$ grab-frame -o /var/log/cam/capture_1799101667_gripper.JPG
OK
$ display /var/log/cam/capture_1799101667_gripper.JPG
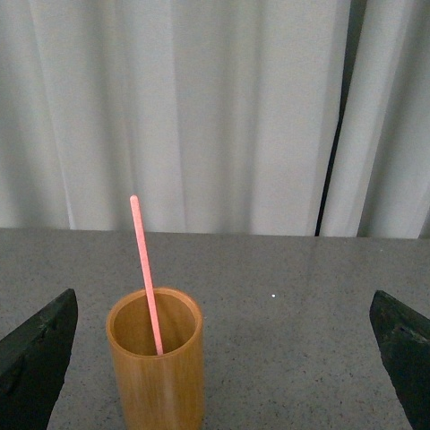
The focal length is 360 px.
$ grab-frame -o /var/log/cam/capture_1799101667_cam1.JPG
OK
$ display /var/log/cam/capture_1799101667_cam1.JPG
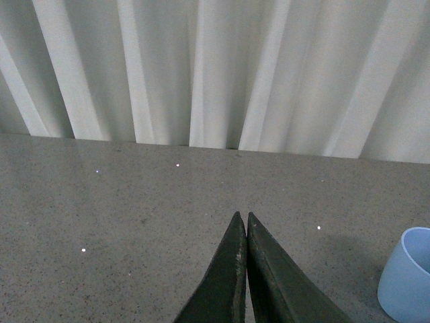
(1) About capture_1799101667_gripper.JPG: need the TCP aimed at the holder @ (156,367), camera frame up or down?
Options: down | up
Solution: down
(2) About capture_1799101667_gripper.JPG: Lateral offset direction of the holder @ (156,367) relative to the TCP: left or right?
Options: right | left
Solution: left
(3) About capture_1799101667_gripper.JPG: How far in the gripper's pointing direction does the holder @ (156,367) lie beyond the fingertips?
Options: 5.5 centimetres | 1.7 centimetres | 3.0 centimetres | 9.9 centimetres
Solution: 9.9 centimetres
